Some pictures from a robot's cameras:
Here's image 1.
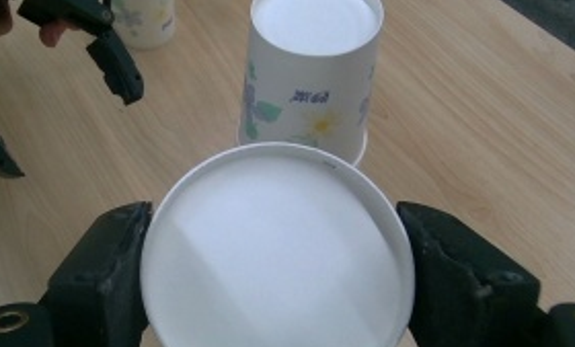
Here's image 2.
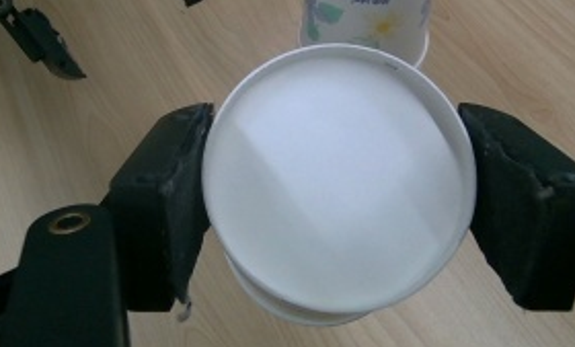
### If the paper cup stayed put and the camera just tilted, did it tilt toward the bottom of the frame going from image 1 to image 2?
Yes.

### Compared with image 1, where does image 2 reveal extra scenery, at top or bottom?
Bottom.

